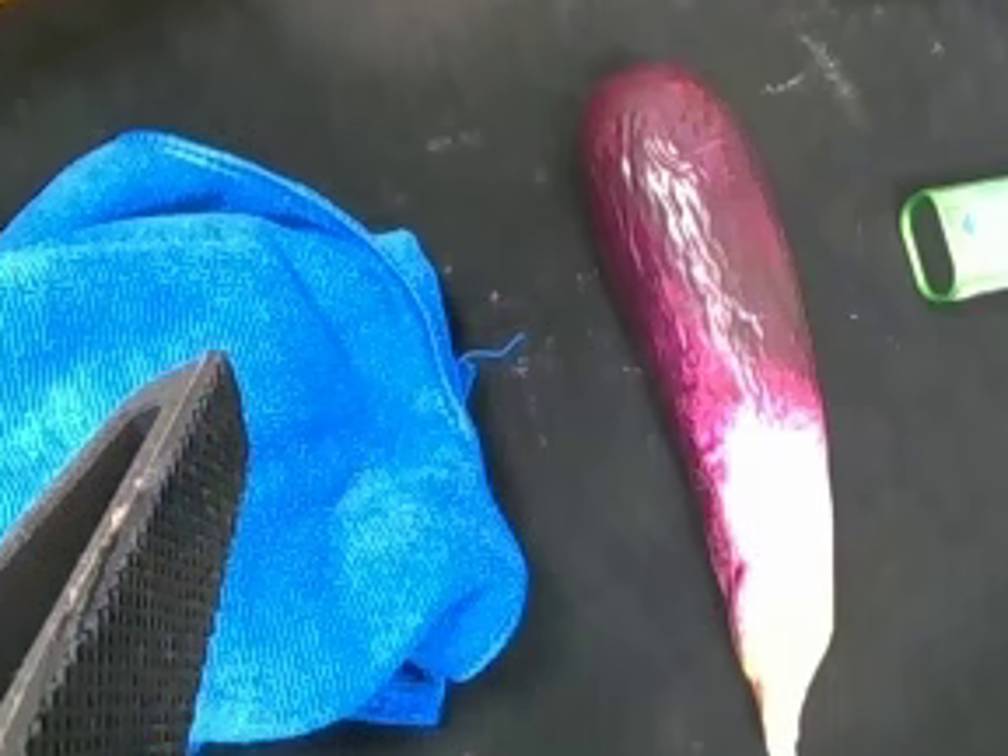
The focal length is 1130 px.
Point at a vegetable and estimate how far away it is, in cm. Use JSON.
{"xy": [698, 260], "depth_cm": 26.6}
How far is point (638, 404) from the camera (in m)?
0.292
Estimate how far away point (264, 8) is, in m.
0.289
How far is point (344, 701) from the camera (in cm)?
21.4
